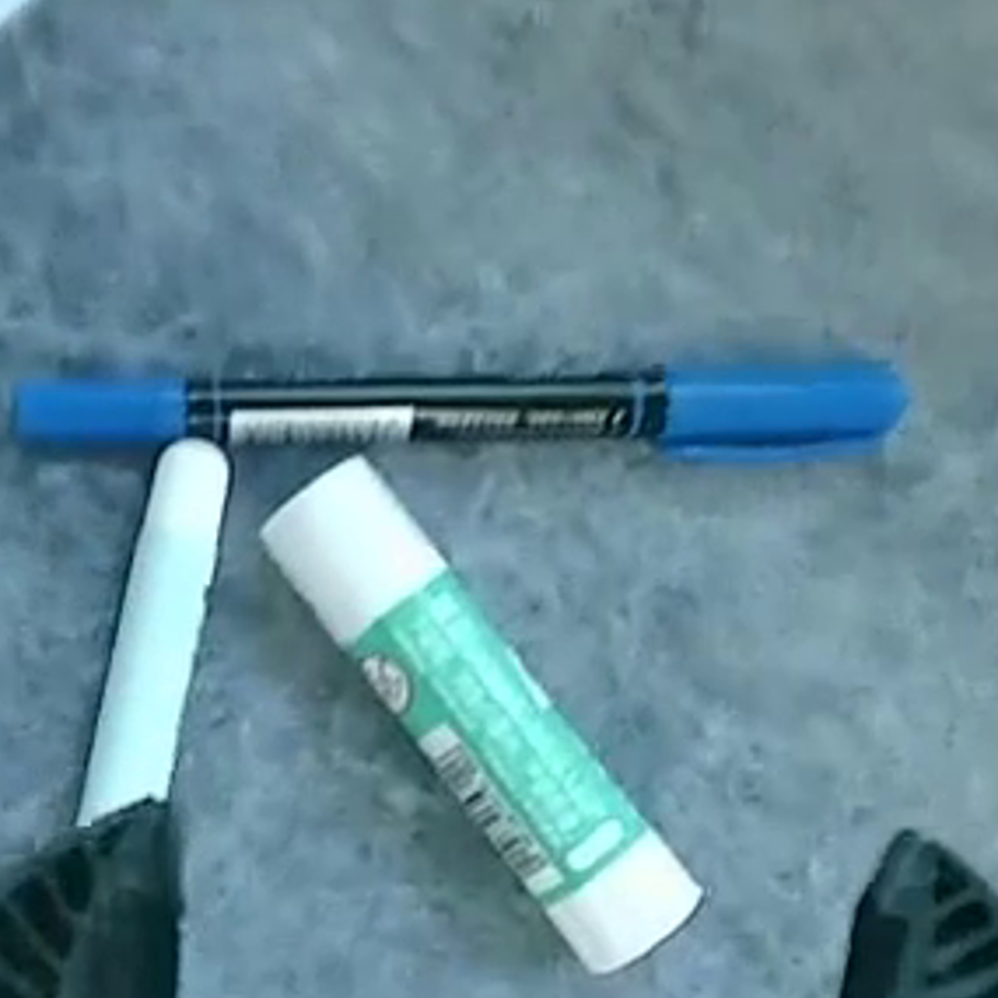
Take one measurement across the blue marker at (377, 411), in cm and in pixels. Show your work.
Actual span ≈ 14.2 cm
Edge pixels: (12, 411), (905, 411)
Apparent span = 905 - 12 = 893 px
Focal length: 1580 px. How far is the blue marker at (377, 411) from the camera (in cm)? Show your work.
Distance from the camera = focal length × actual span / apparent span = 1580 × 14.2 / 893 = 25.1 cm
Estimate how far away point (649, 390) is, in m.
0.248
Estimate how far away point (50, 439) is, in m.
0.235
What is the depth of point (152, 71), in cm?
25.8
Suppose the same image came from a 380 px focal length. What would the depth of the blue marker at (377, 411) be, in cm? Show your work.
Distance from the camera = focal length × actual span / apparent span = 380 × 14.2 / 893 = 6.0 cm
